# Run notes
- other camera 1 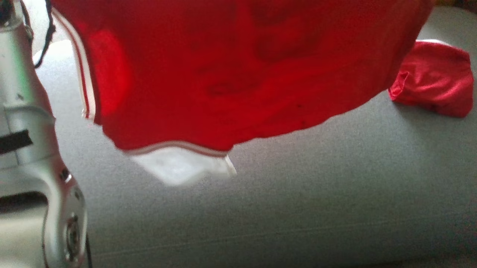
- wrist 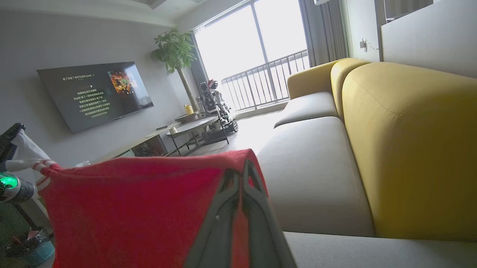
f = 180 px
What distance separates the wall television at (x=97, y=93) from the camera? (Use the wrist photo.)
2.30 meters
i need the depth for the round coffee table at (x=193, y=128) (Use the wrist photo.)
2.45 meters
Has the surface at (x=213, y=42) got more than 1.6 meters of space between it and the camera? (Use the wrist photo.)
Yes
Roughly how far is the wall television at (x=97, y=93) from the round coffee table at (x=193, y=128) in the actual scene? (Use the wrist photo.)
1.28 meters
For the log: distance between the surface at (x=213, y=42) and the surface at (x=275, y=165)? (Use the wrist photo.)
3.58 meters
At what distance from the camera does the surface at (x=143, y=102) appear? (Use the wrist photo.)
2.87 meters
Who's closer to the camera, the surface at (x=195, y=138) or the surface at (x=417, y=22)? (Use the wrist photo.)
The surface at (x=417, y=22)
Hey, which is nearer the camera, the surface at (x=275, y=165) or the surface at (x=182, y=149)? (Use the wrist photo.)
The surface at (x=275, y=165)
